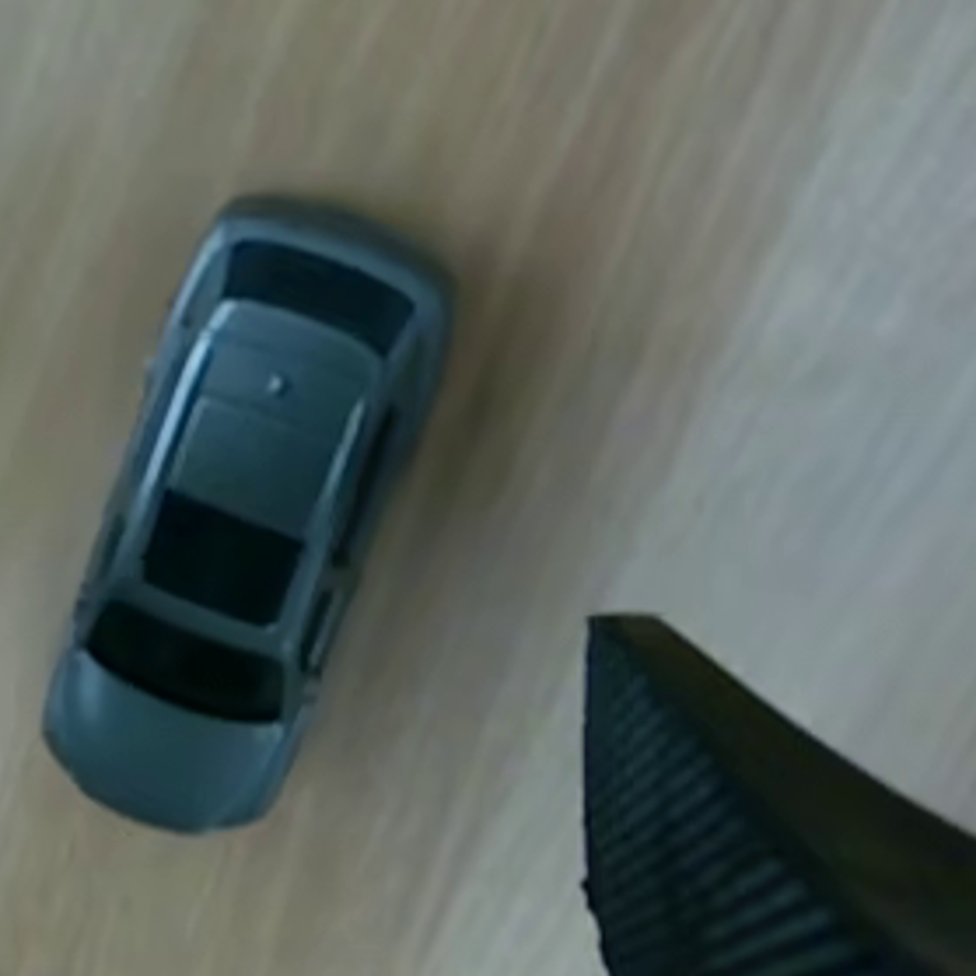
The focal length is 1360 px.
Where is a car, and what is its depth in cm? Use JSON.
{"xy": [302, 348], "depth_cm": 12.6}
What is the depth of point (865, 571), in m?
0.148
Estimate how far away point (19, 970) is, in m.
0.166
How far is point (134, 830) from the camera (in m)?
0.160
